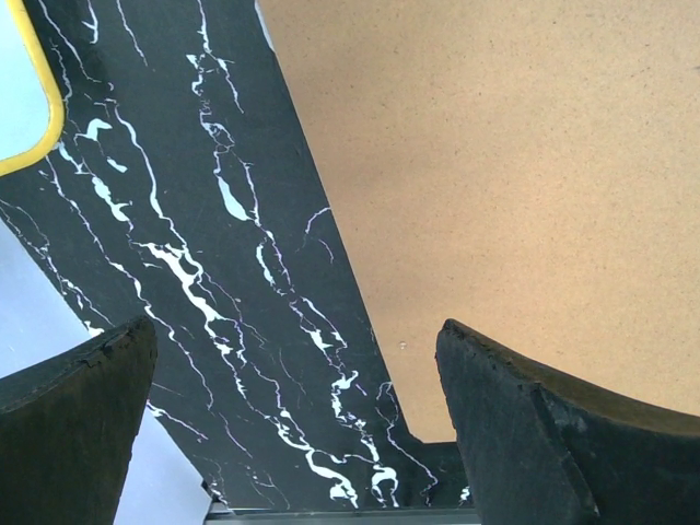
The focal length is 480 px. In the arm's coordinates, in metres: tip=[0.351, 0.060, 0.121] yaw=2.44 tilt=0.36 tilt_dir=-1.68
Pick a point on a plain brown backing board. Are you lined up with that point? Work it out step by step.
Plain brown backing board: at (540, 131)
Where the gripper would land: (338, 193)
Error right in the image ~ 0.083 m
Error up in the image ~ 0.036 m
Image right, in the arm's axes = (cos(yaw), sin(yaw)) = (cos(2.44), sin(2.44)) = (-0.764, 0.645)
Image up, in the arm's axes = (-sin(yaw), cos(yaw)) = (-0.645, -0.764)
Move = error right * image right + error up * image up = 0.083 * (-0.764, 0.645) + 0.036 * (-0.645, -0.764) = (-0.087, 0.026) m
New position = tip + move = (0.351, 0.060) + (-0.087, 0.026) = (0.264, 0.086) m
Distance to move = sqrt((-0.087)**2 + 0.026**2) = 0.091 m
Lined up (within 0.02 m)? 0.091 >= 0.02, so no
